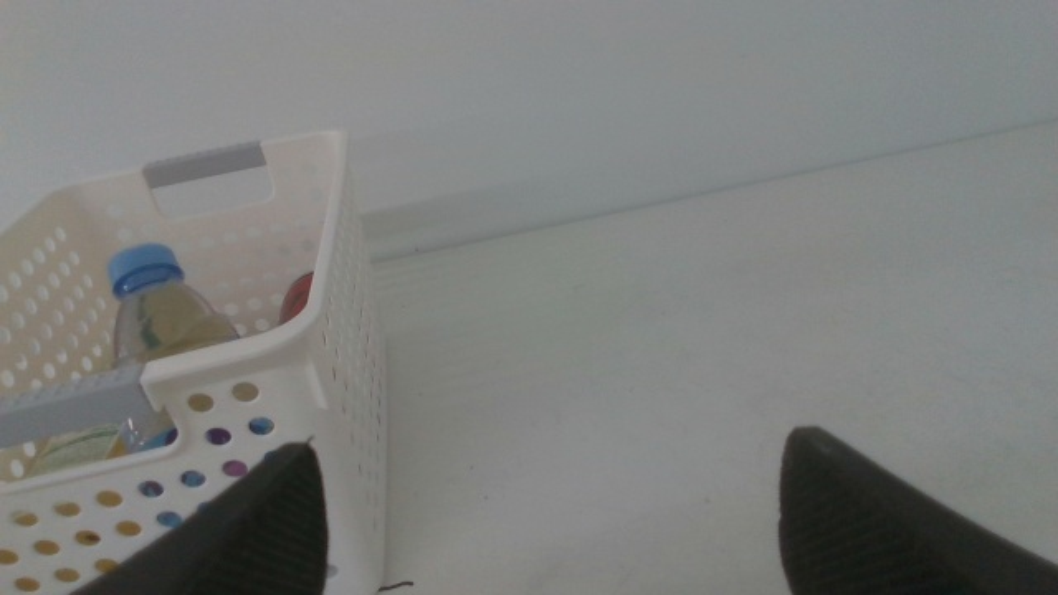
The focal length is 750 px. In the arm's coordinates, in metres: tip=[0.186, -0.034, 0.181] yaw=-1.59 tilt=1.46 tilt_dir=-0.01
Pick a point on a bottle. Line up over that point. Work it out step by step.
Bottle: at (171, 323)
Going straight down, the gripper lands: below the picture
Error right in the picture ≈ -0.187 m
Error up in the picture ≈ 0.227 m
Picture right, in the arm's axes = (cos(yaw), sin(yaw)) = (cos(-1.59), sin(-1.59)) = (-0.019, -1.000)
Picture up, in the arm's axes = (-sin(yaw), cos(yaw)) = (1.000, -0.019)
Move = error right × picture right + error up × picture up = -0.187 × (-0.019, -1.000) + 0.227 × (1.000, -0.019) = (0.231, 0.183) m
Target = tip + move = (0.186, -0.034) + (0.231, 0.183) = (0.417, 0.149) m
Length of the move = √(0.231² + 0.183²) = 0.295 m
Lined up before moving (within 0.02 m)? 0.295 ≥ 0.02, so no
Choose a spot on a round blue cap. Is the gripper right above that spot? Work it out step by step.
Round blue cap: at (144, 265)
Going straight down, the gripper lands: below the picture
Error right in the picture ≈ -0.209 m
Error up in the picture ≈ 0.262 m
Picture right, in the arm's axes = (cos(yaw), sin(yaw)) = (cos(-1.59), sin(-1.59)) = (-0.019, -1.000)
Picture up, in the arm's axes = (-sin(yaw), cos(yaw)) = (1.000, -0.019)
Move = error right × picture right + error up × picture up = -0.209 × (-0.019, -1.000) + 0.262 × (1.000, -0.019) = (0.266, 0.204) m
Target = tip + move = (0.186, -0.034) + (0.266, 0.204) = (0.452, 0.170) m
Length of the move = √(0.266² + 0.204²) = 0.335 m
Lined up (within 0.02 m)? 0.335 ≥ 0.02, so no
